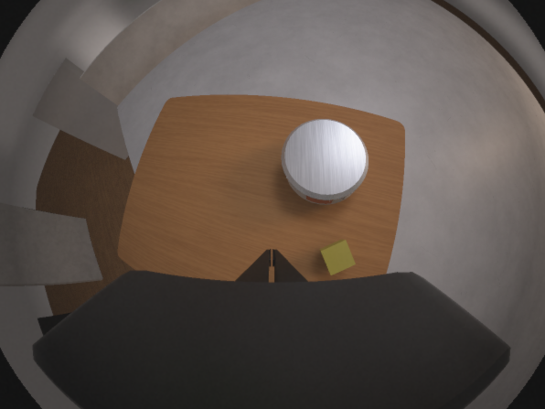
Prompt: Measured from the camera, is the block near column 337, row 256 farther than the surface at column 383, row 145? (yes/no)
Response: No.

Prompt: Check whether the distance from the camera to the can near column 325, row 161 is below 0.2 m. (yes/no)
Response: Yes.

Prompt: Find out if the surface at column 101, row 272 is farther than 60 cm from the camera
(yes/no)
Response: Yes.

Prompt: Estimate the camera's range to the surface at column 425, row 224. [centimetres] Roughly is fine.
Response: About 17 cm.

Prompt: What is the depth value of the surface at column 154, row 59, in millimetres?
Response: 338 mm from the camera.

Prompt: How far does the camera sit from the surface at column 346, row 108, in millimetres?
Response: That's 209 mm.

